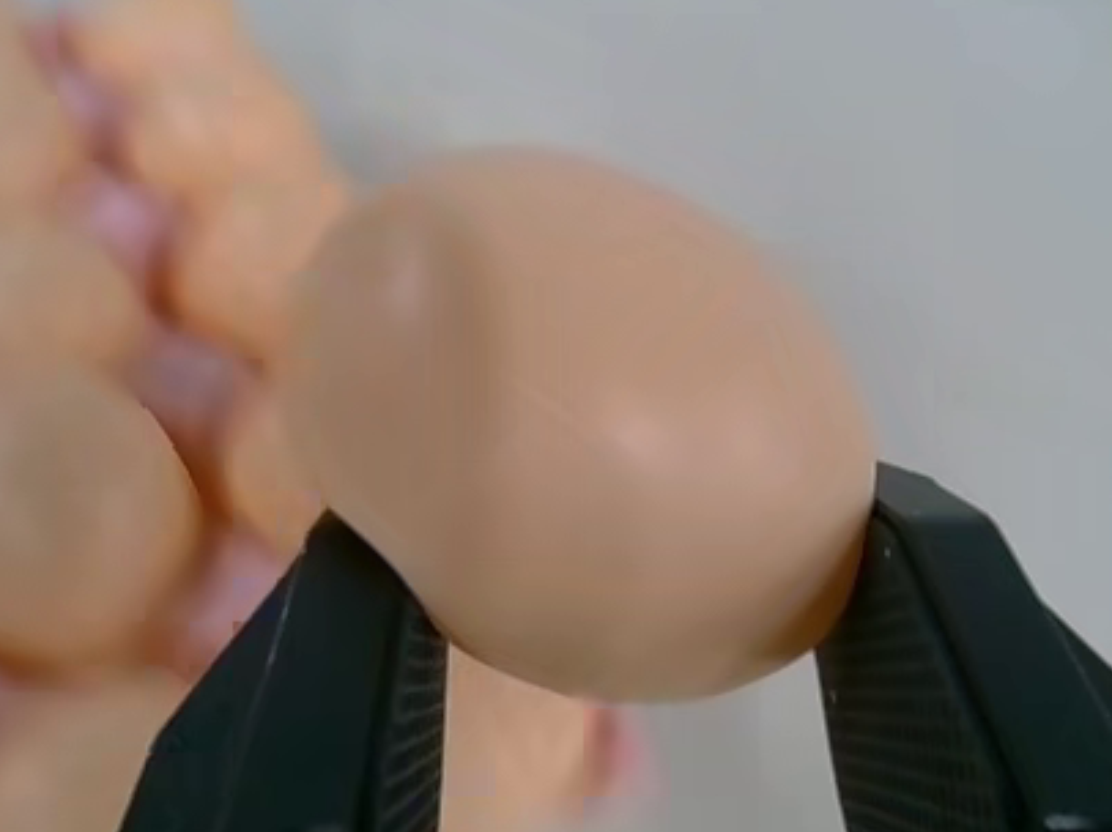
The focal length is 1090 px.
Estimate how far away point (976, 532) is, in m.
0.076
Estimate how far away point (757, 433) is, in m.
0.074
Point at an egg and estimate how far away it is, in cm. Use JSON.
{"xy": [562, 395], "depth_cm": 7.0}
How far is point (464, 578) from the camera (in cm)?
7.0
